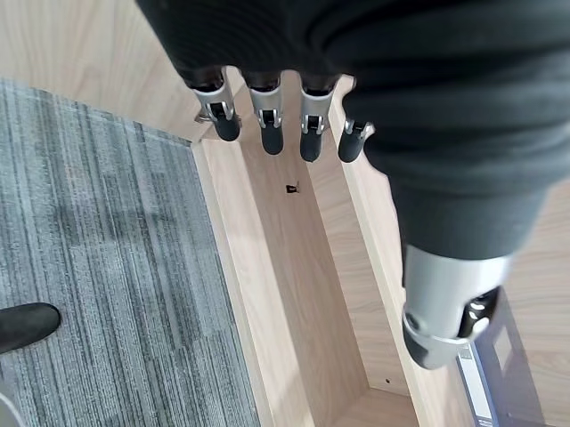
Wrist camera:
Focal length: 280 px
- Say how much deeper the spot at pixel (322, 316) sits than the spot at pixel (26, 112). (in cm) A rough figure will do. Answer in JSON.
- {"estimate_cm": 25}
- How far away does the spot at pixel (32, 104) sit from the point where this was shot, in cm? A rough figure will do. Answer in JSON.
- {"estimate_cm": 51}
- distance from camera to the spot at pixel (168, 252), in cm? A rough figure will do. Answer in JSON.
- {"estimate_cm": 61}
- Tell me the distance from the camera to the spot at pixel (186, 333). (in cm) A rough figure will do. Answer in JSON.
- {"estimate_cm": 59}
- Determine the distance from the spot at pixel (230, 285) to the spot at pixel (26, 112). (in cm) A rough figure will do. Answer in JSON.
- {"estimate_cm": 51}
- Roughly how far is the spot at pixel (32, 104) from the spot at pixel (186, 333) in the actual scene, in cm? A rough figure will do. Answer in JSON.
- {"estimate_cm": 53}
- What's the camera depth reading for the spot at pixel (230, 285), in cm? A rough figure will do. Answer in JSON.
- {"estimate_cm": 65}
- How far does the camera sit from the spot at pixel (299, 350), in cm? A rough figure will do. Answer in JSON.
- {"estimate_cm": 68}
